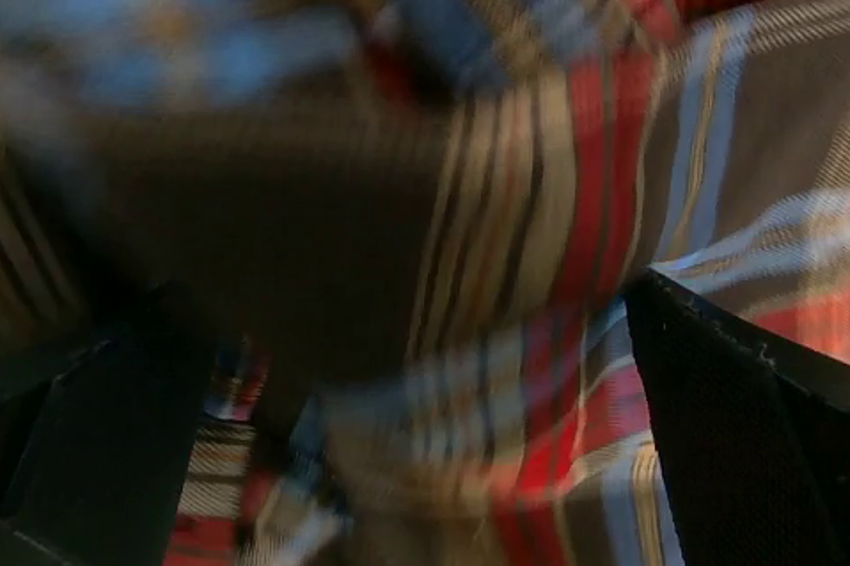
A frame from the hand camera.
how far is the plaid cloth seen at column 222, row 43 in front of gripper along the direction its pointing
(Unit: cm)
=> 0.7 centimeters
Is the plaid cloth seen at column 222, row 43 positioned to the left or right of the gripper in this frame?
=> left
